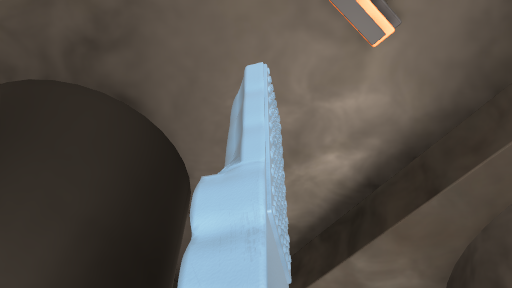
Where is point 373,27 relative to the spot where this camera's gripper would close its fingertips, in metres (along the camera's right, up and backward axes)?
(0.085, 0.070, -0.149)

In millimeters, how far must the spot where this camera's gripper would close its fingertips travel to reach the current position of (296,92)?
211

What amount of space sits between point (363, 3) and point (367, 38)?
29mm

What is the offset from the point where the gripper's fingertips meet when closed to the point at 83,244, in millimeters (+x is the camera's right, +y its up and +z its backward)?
(-127, -91, -100)

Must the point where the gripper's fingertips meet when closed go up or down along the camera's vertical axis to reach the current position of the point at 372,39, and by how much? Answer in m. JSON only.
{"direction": "up", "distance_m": 0.062}

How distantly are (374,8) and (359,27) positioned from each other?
18mm

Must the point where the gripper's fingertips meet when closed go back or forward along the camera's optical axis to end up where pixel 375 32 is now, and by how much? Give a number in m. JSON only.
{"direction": "forward", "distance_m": 0.151}

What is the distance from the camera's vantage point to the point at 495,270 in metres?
0.40

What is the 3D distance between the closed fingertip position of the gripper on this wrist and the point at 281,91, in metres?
0.21

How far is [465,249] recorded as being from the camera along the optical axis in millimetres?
448

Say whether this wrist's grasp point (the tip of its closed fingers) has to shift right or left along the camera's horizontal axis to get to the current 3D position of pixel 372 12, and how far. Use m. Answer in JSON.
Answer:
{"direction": "right", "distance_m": 0.082}

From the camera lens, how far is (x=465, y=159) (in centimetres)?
39.6

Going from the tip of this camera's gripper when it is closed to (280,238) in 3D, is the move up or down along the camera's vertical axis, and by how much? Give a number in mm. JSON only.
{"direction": "down", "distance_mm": 50}

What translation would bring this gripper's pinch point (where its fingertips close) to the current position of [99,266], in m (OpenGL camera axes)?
(-0.116, -0.106, -0.100)

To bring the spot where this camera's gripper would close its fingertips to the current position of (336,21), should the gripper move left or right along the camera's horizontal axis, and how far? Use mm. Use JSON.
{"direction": "right", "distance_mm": 58}

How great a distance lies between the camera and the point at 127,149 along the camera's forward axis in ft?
1.27

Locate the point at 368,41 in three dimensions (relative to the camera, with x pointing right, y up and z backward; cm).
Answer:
(9.2, 8.3, -35.9)

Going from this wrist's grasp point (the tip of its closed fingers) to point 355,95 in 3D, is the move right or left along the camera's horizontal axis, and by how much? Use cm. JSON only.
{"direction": "right", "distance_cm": 8.4}

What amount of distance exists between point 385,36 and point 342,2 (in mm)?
48

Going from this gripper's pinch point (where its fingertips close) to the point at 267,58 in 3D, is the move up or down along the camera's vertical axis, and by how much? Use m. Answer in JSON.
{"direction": "up", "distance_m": 0.053}
